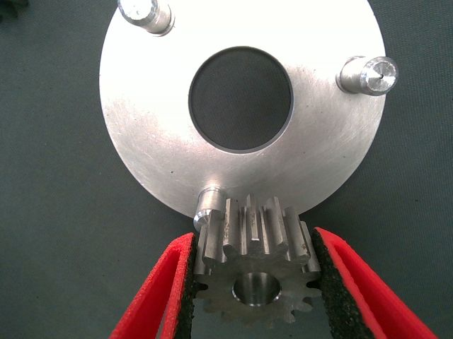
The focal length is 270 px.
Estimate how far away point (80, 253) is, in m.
0.172
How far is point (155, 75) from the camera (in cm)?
12.6
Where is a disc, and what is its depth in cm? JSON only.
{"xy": [156, 142], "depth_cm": 13.7}
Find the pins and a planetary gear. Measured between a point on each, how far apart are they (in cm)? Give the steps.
Pins: pixel (368, 75), depth: about 9.8 cm
Planetary gear: pixel (255, 272), depth: about 8.7 cm
Offset in the image plane: about 8.0 cm
Depth offset = 9.8 - 8.7 = 1.1 cm
Straight-line distance = sqrt(offset in the image plane^2 + depth offset^2) = sqrt(8.0^2 + 1.1^2) = 8.1 cm
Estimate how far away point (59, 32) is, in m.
0.127
